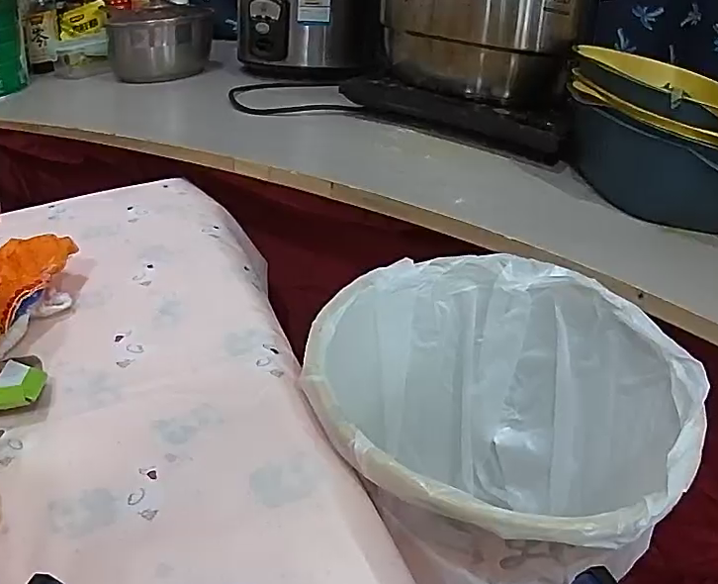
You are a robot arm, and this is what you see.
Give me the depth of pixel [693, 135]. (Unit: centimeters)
About 48.5 centimetres
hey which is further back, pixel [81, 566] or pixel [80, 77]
Pixel [80, 77]
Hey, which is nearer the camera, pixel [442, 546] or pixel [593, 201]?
Pixel [442, 546]
